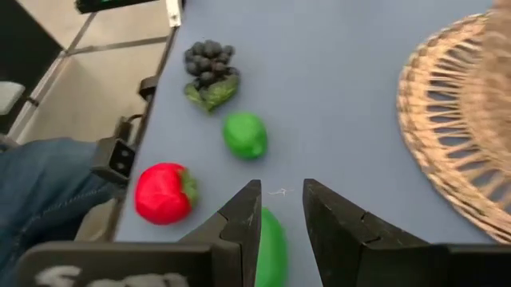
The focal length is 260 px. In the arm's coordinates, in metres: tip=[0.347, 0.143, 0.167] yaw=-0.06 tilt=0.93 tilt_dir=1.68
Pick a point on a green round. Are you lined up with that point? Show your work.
Green round: pixel (273, 243)
Spot straight below the gripper: (306, 254)
Error right in the image ≈ -0.023 m
Error up in the image ≈ 0.002 m
Image right, in the arm's axes = (cos(yaw), sin(yaw)) = (cos(-0.06), sin(-0.06)) = (0.998, -0.060)
Image up, in the arm's axes = (-sin(yaw), cos(yaw)) = (0.060, 0.998)
Move = error right × image right + error up × image up = -0.023 × (0.998, -0.060) + 0.002 × (0.060, 0.998) = (-0.023, 0.003) m
Goal = tip + move = (0.347, 0.143) + (-0.023, 0.003) = (0.324, 0.146) m
Distance to move = √((-0.023)² + 0.003²) = 0.023 m
Lined up (within 0.02 m)? 0.023 ≥ 0.02, so no
